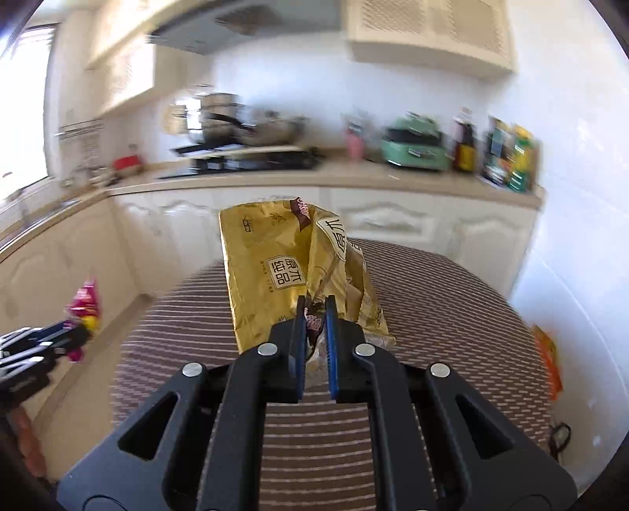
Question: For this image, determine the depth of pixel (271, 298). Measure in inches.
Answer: I'd estimate 5.1 in.

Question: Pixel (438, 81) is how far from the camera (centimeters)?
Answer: Close to 92.3 cm.

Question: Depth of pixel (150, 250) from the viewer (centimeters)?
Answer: Close to 107.7 cm.

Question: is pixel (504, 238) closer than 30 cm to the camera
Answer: No.

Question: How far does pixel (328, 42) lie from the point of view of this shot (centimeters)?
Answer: About 95.1 cm.

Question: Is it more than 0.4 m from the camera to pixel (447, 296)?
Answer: No.

